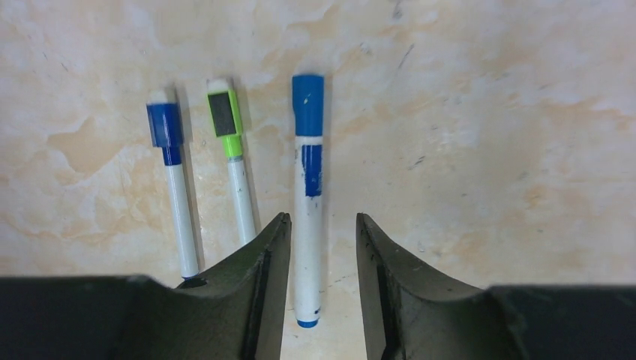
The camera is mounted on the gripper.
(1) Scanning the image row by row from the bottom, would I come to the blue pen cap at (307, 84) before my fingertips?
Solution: No.
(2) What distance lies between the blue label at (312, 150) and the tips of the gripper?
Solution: I'd put it at 0.040m.
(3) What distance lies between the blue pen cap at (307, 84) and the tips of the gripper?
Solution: I'd put it at 0.069m.
